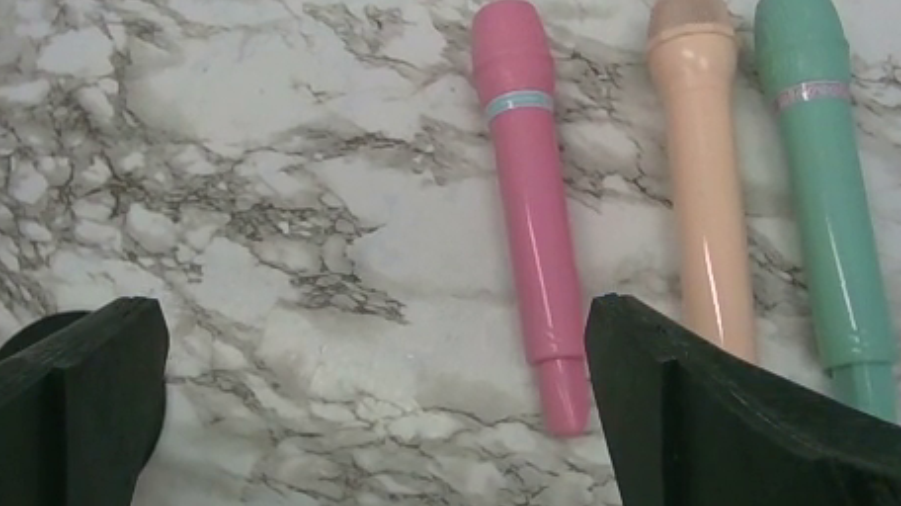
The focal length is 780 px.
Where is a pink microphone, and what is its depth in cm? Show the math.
Position in the image: (512, 70)
Edges: (501, 0), (574, 434)
Apparent size = sqrt((574 - 501)**2 + (434 - 0)**2) = 440 px
True size ~ 23.4 cm
Distance = focal length * true size / apparent size = 780 * 23.4 / 440 = 41.5 cm
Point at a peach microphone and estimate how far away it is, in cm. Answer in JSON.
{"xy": [692, 52], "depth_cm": 40.1}
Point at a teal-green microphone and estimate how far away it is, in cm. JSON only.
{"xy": [803, 50], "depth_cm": 39.5}
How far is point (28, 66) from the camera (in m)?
0.521
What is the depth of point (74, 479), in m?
0.108
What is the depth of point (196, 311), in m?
0.438
